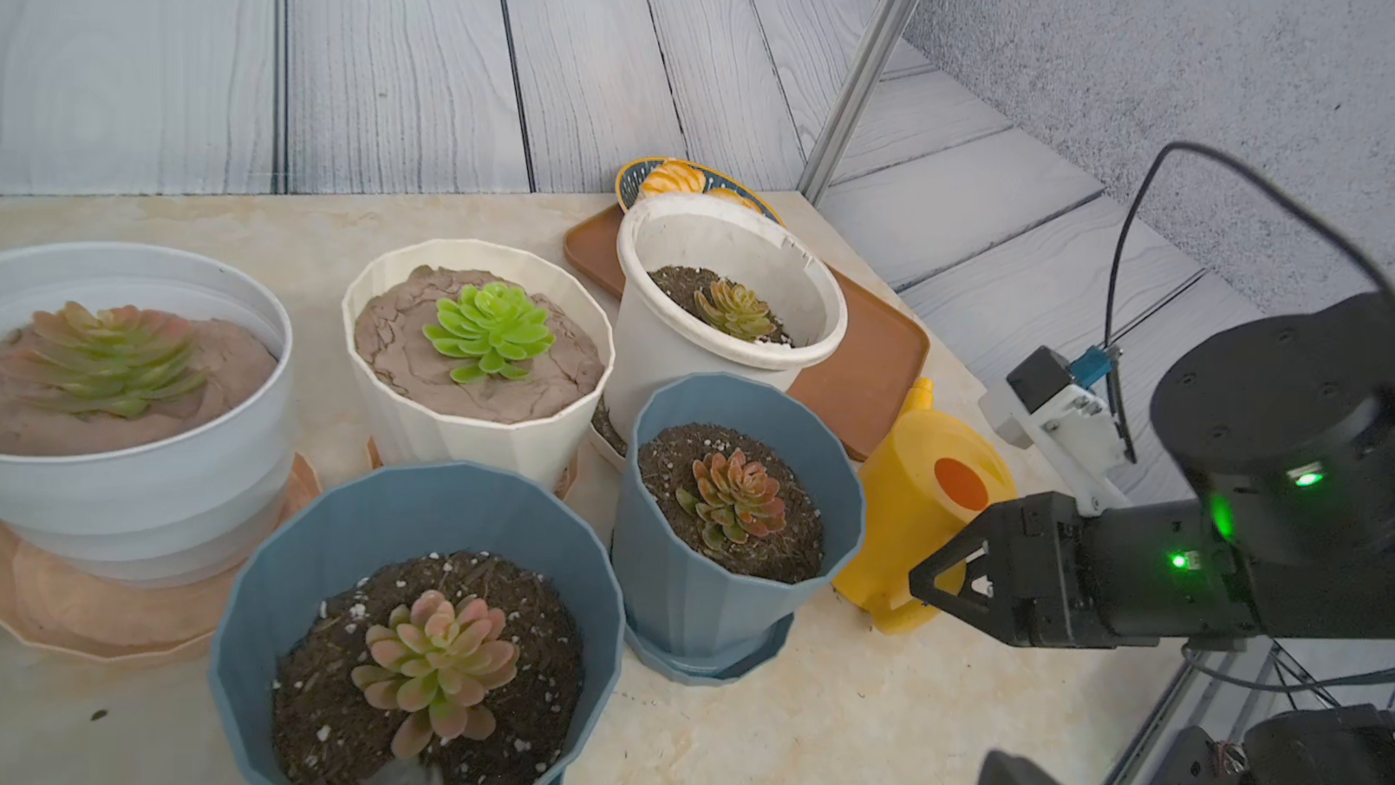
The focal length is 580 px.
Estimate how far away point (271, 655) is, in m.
0.225
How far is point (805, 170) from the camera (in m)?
0.860
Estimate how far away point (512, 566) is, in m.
0.286
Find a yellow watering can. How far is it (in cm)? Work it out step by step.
Location: (922, 487)
Endpoints: (854, 603), (973, 429)
Size in pixels = sqrt((973 - 854)**2 + (603 - 429)**2) = 211 px
Physical size ~ 14.4 cm
Depth = focal length * physical size / size in pixels = 580 * 14.4 / 211 = 39.6 cm
